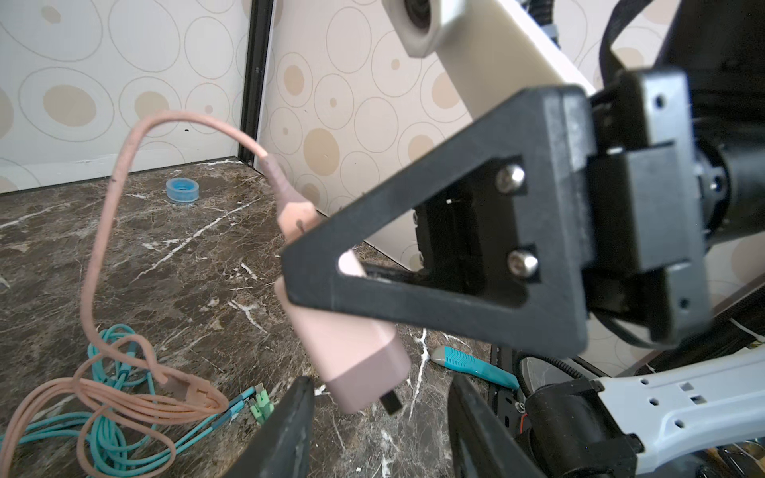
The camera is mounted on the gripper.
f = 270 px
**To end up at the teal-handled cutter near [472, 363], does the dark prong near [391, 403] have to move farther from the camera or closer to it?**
Farther.

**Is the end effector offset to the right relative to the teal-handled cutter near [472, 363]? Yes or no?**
No.

